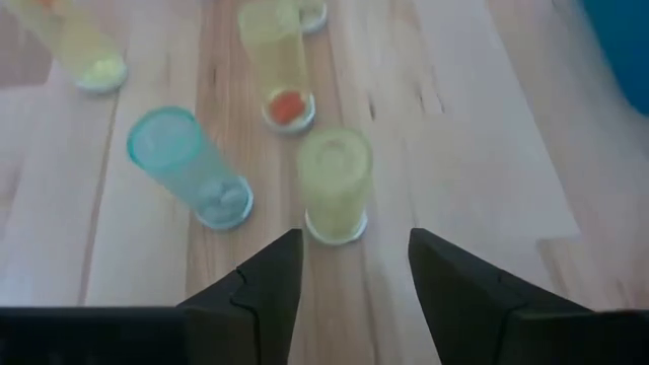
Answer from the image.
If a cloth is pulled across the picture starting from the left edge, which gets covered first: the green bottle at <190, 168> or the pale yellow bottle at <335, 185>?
the green bottle
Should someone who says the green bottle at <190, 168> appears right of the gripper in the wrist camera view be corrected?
yes
